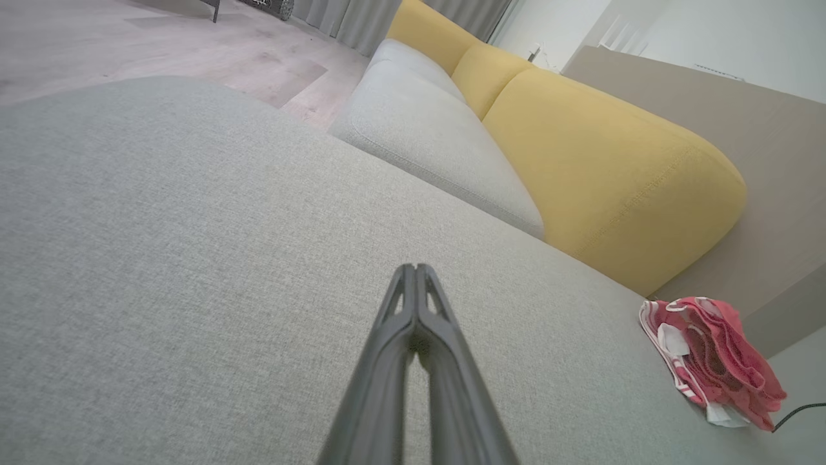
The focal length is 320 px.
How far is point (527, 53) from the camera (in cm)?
221.6
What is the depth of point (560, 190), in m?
0.86
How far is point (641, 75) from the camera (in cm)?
118.9
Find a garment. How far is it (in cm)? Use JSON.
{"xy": [712, 361], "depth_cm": 38.9}
